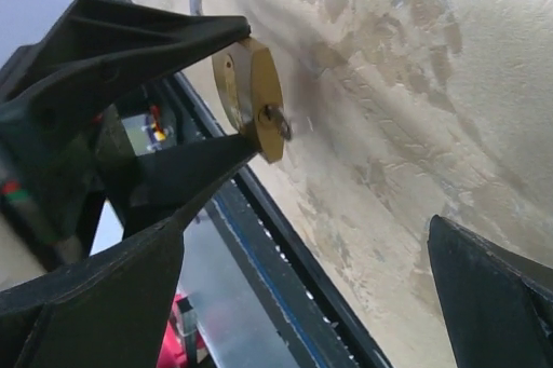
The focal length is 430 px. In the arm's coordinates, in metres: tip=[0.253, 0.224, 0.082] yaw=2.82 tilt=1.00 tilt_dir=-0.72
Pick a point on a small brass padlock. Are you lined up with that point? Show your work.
Small brass padlock: pixel (246, 76)
Where the gripper would land, going straight down: (443, 166)
Gap right in the picture ≈ -0.084 m
Gap up in the picture ≈ 0.028 m
Picture right, in the arm's axes = (cos(yaw), sin(yaw)) = (cos(2.82), sin(2.82)) = (-0.949, 0.316)
Picture up, in the arm's axes = (-sin(yaw), cos(yaw)) = (-0.316, -0.949)
Move = gap right * picture right + gap up * picture up = -0.084 * (-0.949, 0.316) + 0.028 * (-0.316, -0.949) = (0.071, -0.053) m
New position = tip + move = (0.253, 0.224) + (0.071, -0.053) = (0.324, 0.171) m
Length of the move = sqrt(0.071^2 + (-0.053)^2) = 0.089 m
Lined up (within 0.02 m)? 0.089 >= 0.02, so no
